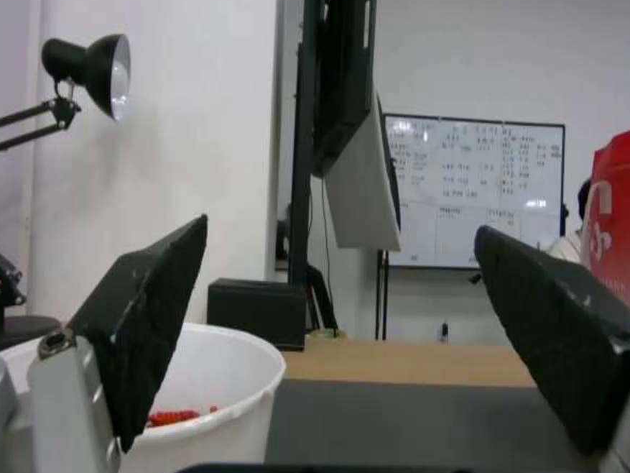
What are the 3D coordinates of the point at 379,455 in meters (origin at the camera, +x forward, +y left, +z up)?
(0.390, -0.072, -0.184)

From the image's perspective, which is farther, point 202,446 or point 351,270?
point 351,270

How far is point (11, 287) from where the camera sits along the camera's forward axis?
25.51 inches

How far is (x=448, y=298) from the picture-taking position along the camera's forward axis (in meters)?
3.073

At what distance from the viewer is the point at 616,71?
2994mm

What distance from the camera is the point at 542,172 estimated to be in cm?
297.2

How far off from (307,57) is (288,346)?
619 mm

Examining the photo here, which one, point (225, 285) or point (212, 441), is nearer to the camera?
point (212, 441)

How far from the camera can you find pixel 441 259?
2905 mm

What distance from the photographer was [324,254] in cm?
296.1

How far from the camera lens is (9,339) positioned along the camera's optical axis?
571 millimetres

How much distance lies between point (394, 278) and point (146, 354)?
3029mm

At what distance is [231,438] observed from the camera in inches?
9.36

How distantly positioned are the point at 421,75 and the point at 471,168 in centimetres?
71.5

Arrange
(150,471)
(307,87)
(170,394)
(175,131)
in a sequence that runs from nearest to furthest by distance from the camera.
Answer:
1. (150,471)
2. (170,394)
3. (175,131)
4. (307,87)

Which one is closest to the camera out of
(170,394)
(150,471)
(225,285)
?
(150,471)

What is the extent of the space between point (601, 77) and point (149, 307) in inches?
155.70

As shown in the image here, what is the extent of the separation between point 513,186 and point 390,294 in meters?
1.240

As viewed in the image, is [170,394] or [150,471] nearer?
[150,471]

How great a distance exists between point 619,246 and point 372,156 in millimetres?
1471

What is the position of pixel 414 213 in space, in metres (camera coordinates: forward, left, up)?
(2.885, -0.810, 0.138)

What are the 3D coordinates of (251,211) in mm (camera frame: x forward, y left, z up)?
(858, 156, 45)

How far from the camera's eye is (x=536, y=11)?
2870mm
